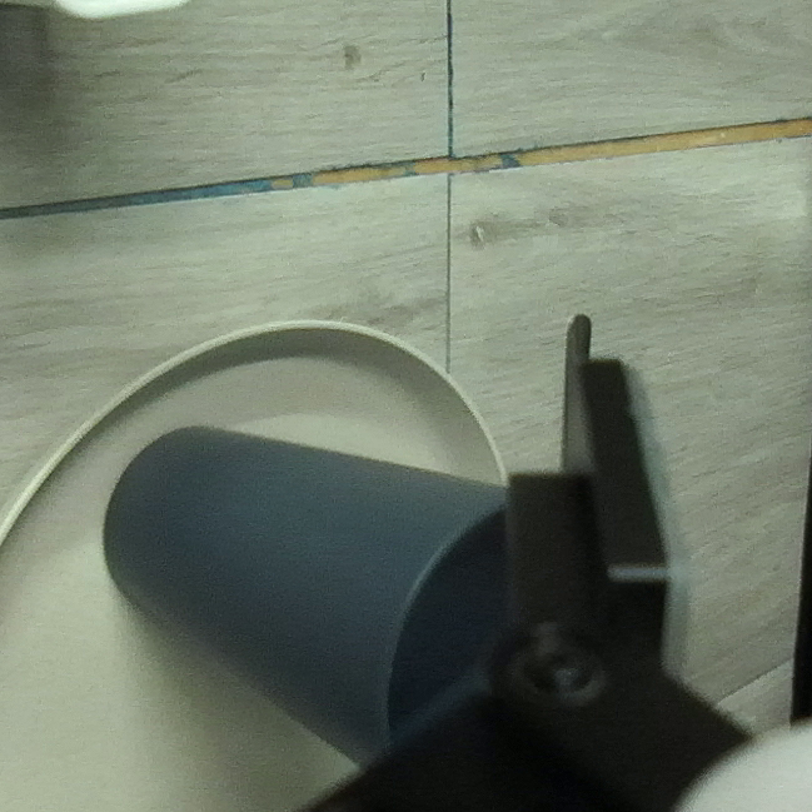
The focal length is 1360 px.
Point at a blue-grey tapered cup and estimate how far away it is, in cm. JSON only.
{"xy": [320, 556], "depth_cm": 35.6}
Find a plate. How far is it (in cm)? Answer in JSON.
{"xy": [120, 776], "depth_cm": 45.9}
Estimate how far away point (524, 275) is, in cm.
56.3
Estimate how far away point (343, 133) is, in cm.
47.8
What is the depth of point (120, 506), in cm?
43.0
